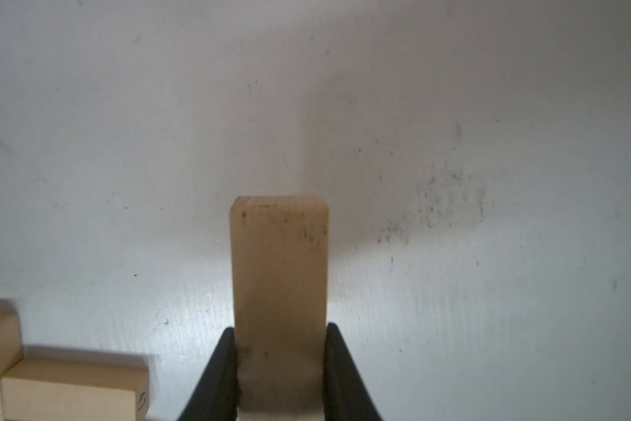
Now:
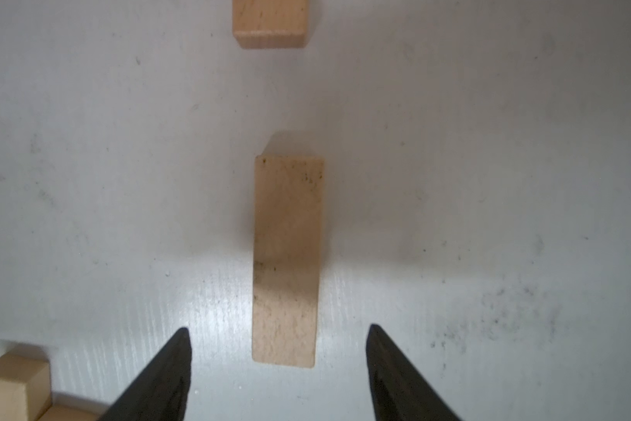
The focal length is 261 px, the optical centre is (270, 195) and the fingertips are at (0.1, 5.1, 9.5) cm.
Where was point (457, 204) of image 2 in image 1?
[382, 103]
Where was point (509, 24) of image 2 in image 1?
out of view
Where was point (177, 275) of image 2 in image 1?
[136, 206]
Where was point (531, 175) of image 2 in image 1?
[442, 70]
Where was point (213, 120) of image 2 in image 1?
[154, 50]
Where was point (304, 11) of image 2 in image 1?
out of view
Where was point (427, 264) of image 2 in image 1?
[363, 163]
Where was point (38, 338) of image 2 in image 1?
[4, 292]
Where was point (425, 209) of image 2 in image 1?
[355, 112]
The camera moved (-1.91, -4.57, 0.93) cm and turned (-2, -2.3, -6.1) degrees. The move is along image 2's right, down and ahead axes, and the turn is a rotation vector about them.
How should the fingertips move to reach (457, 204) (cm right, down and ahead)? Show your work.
In image 1: (382, 103)
Lens distortion: small
With the camera's turn undone = (382, 103) rotated by (2, 2.3, 6.1) degrees = (406, 104)
Parallax in y = 104 − 204 = -100 px
Pixels from centre = 104 − 195 = -91 px
Depth = (focal length × move down − pixels from centre × move ahead) / parallax = (261 × (-4.57) − (-91) × 0.93) / (-100) = (-1192.77 − (-84.63)) / (-100) = -1108.14 / (-100) = 11.1 cm
Right of the camera = (x − centre x) × depth / focal length = (457 − 270) × 11.1 / 261 = 8.0 cm
Down from the camera = (y − centre y) × depth / focal length = (204 − 195) × 11.1 / 261 = 0.4 cm
From the fingertips = (right, down, depth) − fingertips = (8.0, 0.4, 11.1) − (0.1, 5.1, 9.5) = (7.9, -4.7, 1.6) cm
Between the fingers? no
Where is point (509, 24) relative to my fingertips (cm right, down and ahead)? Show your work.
In image 1: out of view, so can't triangulate
Depth ≈ 11.0 cm
Right of the camera ≈ 10.1 cm
Down from the camera ≈ -6.8 cm
From the fingertips = (right, down, depth) − fingertips = (10.1, -6.8, 11.0) − (0.1, 5.1, 9.5) = (10.0, -11.9, 1.5) cm
Between the fingers? no
